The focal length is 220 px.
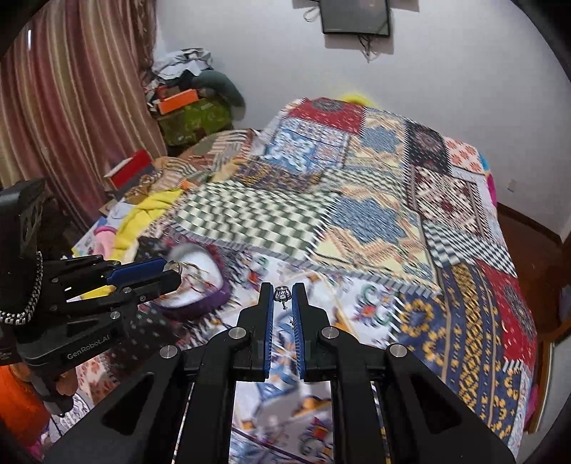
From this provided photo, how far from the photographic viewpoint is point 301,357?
70 mm

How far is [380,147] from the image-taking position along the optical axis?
538 millimetres

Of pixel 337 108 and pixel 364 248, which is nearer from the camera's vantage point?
pixel 364 248

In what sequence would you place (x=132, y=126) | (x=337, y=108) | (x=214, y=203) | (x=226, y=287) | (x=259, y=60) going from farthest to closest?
(x=132, y=126) > (x=259, y=60) > (x=337, y=108) > (x=214, y=203) > (x=226, y=287)

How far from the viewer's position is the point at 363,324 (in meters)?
0.204

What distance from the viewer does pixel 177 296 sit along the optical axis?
242 millimetres

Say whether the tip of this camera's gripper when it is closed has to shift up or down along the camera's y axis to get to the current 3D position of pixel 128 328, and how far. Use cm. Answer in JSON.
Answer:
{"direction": "down", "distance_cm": 2.0}

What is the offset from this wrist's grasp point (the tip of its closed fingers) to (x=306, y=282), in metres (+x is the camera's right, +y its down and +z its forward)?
(0.030, 0.014, 0.110)

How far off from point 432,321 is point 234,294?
0.234m

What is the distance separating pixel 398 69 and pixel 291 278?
136.6cm

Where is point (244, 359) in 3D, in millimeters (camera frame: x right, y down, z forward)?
(-12, 43, 68)

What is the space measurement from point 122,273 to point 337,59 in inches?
58.04

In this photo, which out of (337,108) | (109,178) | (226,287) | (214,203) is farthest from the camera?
(109,178)

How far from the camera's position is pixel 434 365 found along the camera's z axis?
0.445 ft

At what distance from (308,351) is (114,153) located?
1932 millimetres

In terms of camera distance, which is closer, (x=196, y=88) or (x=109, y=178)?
(x=109, y=178)

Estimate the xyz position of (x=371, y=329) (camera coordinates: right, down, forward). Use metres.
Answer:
(0.097, 0.097, 0.199)

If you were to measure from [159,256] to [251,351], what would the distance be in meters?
0.296

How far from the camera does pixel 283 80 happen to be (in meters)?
1.252

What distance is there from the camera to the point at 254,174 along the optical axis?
530 millimetres

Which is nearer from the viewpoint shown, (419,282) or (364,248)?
(419,282)

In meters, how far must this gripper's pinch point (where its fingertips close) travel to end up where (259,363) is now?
0.063

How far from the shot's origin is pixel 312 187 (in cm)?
44.9

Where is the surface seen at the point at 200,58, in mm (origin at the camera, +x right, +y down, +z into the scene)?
(-564, -1281, 1131)

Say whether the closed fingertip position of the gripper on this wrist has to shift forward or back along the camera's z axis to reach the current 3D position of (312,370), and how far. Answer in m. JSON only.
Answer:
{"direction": "back", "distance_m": 0.065}

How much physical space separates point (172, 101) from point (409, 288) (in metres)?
1.620

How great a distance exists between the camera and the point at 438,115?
92.6 cm
